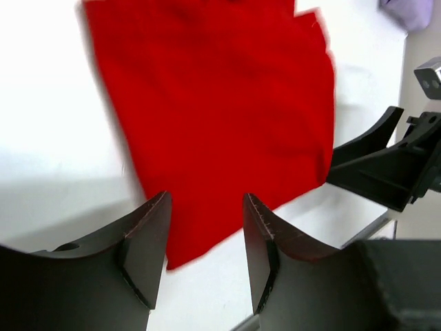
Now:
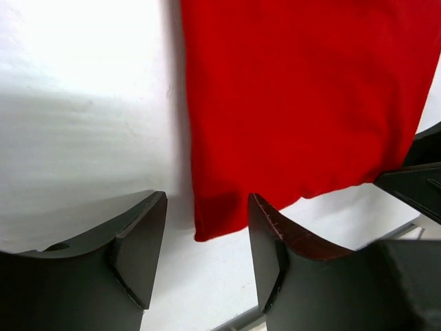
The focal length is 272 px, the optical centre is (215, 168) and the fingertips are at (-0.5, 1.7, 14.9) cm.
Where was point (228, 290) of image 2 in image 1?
[209, 312]
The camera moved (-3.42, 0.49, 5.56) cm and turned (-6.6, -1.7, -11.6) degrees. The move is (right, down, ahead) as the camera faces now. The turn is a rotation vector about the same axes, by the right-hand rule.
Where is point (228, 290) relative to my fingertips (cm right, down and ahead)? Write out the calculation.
In image 1: (209, 312)
Lens distortion: small
Corrected for the turn = (209, 312) rotated by (6.6, 1.7, 11.6) degrees = (193, 271)
Shift in x = 193 - 228 = -35 px
Pixels from centre = 193 - 215 = -22 px
Depth = (focal length · move right - pixels from centre · move ahead) / shift = (272 · (-3.42) - (-22) · 5.56) / (-35) = (-930.24 - (-122.32)) / (-35) = -807.92 / (-35) = 23.1 cm
Right of the camera = (x - centre x) · depth / focal length = (228 - 215) · 23.1 / 272 = 1.1 cm
Down from the camera = (y - centre y) · depth / focal length = (290 - 168) · 23.1 / 272 = 10.4 cm
From the fingertips = (right, down, depth) - fingertips = (1.1, 10.4, 23.1) - (-0.5, 1.7, 14.9) = (1.6, 8.7, 8.2) cm
Between the fingers? no
